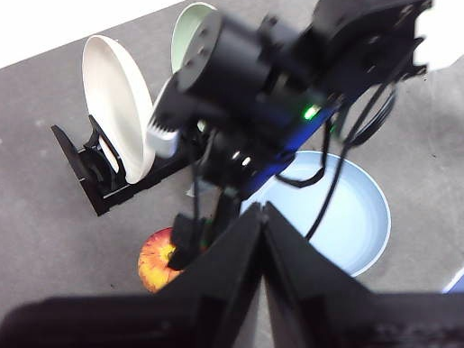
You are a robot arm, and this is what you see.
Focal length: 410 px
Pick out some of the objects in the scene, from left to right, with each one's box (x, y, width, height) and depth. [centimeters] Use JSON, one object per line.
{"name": "white plate", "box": [82, 35, 73, 149], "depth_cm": 58.0}
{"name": "red apple", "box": [138, 227, 43, 66], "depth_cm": 44.0}
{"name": "light blue plate", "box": [241, 151, 150, 126], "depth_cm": 53.0}

